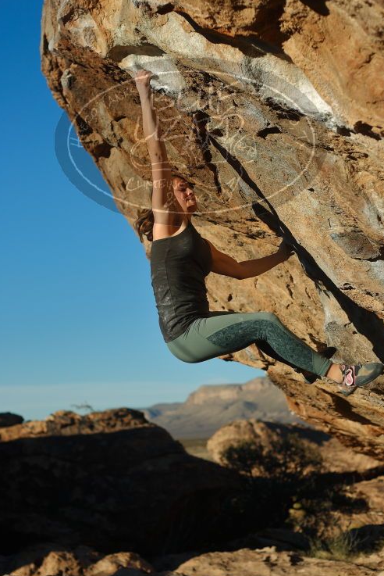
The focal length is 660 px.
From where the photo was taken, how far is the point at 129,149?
6926mm

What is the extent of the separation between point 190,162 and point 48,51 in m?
2.06

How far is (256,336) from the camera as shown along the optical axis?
13.9ft

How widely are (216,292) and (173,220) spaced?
371 centimetres

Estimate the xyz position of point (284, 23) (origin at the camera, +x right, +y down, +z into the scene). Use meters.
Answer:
(0.52, -1.49, 3.71)

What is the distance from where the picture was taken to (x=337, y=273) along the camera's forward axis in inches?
219

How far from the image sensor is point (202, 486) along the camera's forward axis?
12.3m

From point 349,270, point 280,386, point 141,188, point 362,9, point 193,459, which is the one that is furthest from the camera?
point 193,459

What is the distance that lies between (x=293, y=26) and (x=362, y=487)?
1173cm

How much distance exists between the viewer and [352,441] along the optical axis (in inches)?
416

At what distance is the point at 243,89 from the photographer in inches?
177

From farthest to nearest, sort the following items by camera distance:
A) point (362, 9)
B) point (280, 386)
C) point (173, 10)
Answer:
point (280, 386) → point (173, 10) → point (362, 9)

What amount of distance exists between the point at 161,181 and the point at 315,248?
1944 mm

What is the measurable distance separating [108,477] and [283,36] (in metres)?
10.2

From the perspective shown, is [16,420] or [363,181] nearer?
[363,181]

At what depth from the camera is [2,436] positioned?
1319 centimetres

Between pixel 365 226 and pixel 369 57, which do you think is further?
pixel 365 226

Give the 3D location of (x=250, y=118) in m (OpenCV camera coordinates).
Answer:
(0.43, -1.24, 4.83)

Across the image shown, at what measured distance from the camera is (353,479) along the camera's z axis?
562 inches

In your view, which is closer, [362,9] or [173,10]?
[362,9]

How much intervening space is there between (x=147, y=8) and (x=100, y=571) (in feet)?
23.4

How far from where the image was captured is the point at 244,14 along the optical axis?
3718 millimetres

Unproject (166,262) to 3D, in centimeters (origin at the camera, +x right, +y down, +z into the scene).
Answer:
(-17, -17, 437)
